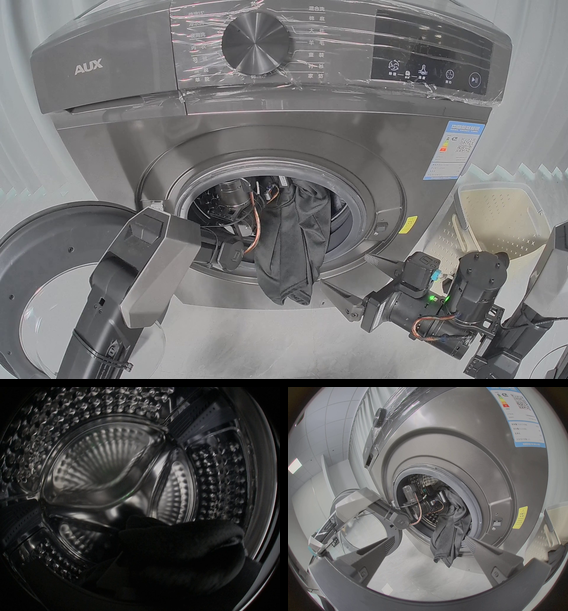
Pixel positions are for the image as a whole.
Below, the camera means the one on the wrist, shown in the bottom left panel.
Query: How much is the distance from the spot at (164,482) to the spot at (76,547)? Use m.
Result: Somewhere around 0.315 m.
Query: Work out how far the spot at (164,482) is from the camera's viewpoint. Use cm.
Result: Looks like 18.4 cm.
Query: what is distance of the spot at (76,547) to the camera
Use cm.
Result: Its depth is about 15.9 cm.
